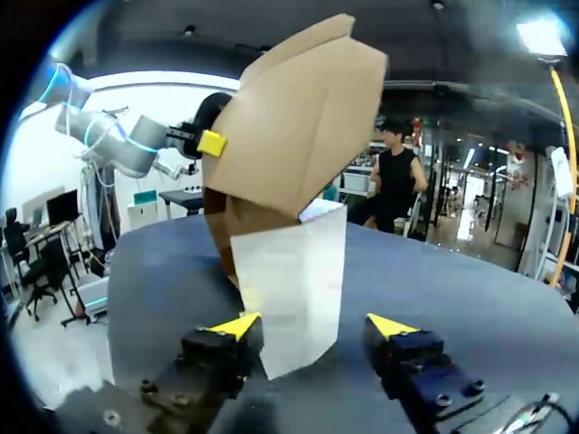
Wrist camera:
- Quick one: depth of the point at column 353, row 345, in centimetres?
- 16.8 cm
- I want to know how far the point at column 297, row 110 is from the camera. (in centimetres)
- 12.0 cm
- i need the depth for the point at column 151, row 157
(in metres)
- 0.386 m
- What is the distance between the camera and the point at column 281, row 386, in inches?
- 4.9 in
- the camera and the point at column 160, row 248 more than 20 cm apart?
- yep
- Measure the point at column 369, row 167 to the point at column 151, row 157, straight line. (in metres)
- 2.666 m
